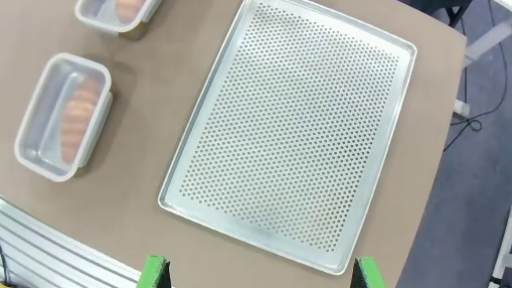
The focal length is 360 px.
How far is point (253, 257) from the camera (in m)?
0.544
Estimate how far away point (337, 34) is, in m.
0.582
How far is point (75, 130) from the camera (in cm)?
52.2
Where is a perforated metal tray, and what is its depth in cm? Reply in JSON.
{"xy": [276, 167], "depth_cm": 55.7}
